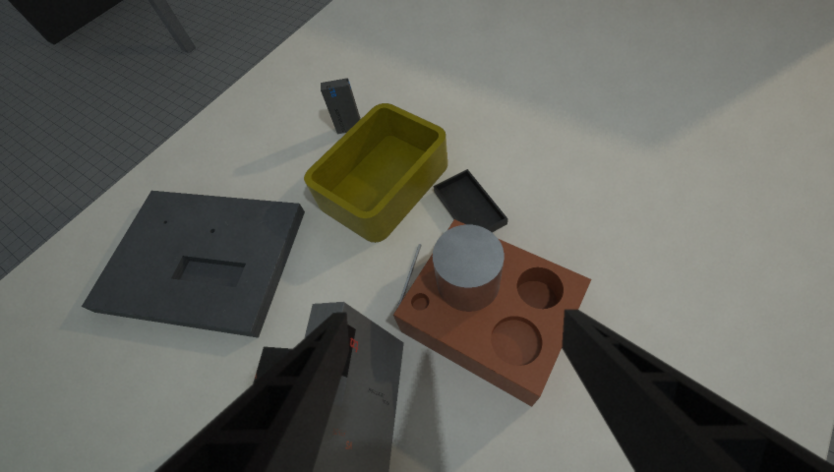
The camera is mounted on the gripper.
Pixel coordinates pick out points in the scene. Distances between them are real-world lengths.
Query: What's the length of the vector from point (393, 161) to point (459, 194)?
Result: around 0.091 metres
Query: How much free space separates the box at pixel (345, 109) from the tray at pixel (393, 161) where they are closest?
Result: around 0.027 metres
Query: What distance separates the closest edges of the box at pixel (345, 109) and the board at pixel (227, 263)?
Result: around 0.118 metres
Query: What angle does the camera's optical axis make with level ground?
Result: around 59 degrees
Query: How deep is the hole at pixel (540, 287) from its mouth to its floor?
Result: around 0.029 metres
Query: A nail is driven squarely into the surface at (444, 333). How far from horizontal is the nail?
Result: around 90 degrees
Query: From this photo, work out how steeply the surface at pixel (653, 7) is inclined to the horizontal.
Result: around 0 degrees
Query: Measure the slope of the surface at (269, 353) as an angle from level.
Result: around 0 degrees
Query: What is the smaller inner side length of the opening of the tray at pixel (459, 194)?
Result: around 0.039 metres
